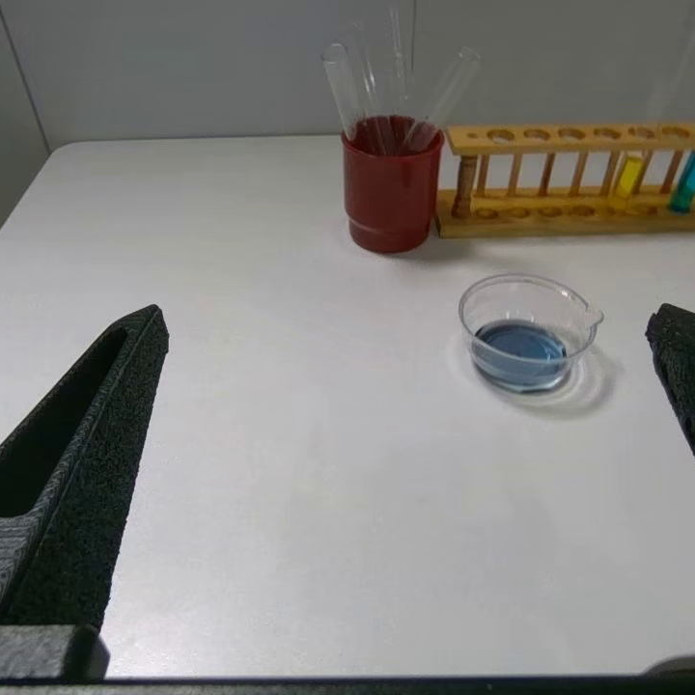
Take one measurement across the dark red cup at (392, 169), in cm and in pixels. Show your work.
Actual span ≈ 11.1 cm
Edge pixels: (392, 116), (392, 252)
Span in pixels = 252 − 116 = 136 px
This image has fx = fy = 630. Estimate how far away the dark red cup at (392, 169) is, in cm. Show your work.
Distance = focal length × actual span / span in pixels = 630 × 11.1 / 136 = 51.4 cm
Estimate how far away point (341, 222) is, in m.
0.544
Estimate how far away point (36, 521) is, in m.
0.074
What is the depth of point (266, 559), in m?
0.317
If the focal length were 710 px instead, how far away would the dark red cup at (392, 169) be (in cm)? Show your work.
Distance = focal length × actual span / span in pixels = 710 × 11.1 / 136 = 57.9 cm
